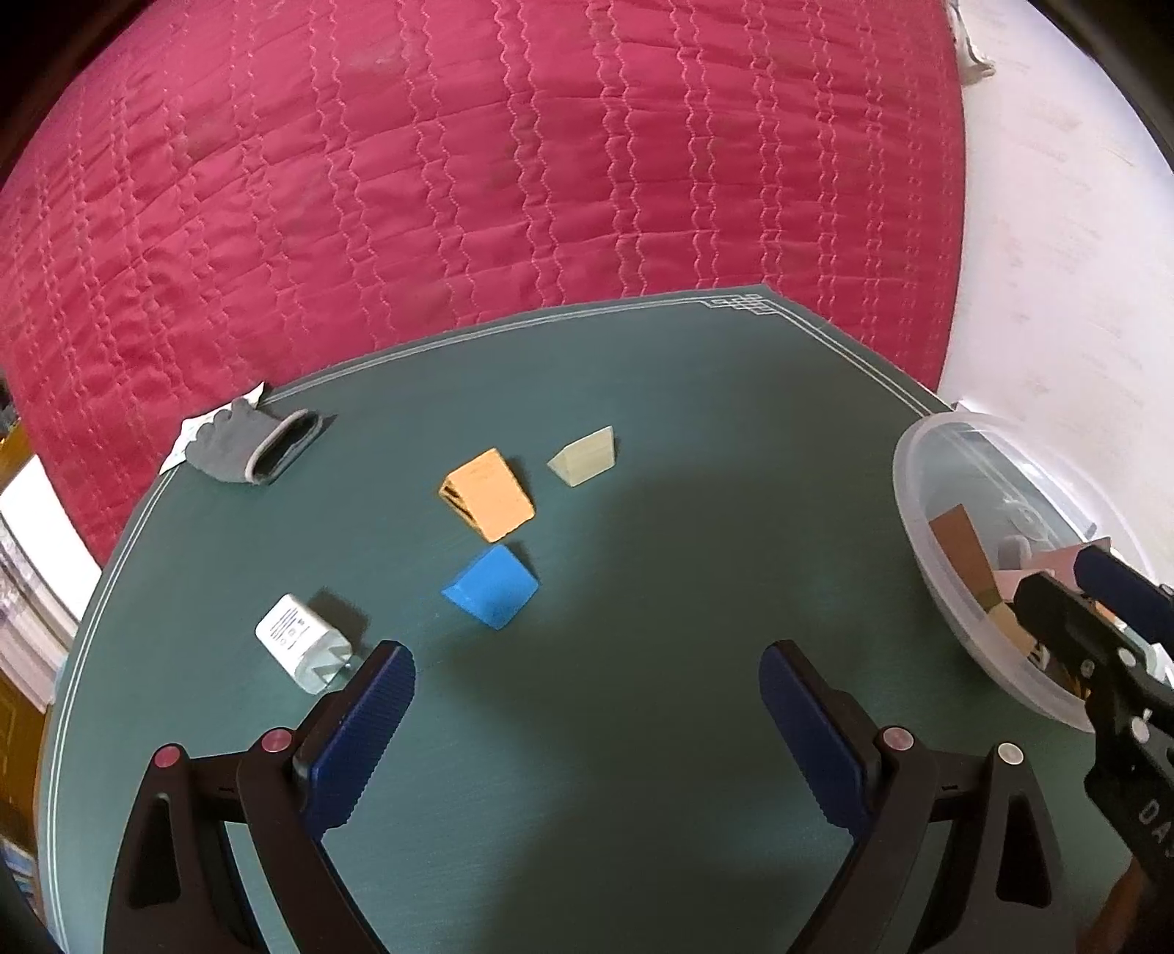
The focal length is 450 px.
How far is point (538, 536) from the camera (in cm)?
22.4
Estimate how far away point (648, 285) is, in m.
0.494
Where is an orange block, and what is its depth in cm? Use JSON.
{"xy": [489, 494], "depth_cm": 22.5}
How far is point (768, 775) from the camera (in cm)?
13.0
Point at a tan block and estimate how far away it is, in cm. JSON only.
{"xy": [584, 457], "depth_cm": 24.1}
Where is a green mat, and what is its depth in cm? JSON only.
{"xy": [661, 588], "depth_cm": 19.5}
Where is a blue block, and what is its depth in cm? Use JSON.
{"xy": [490, 588], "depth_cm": 18.7}
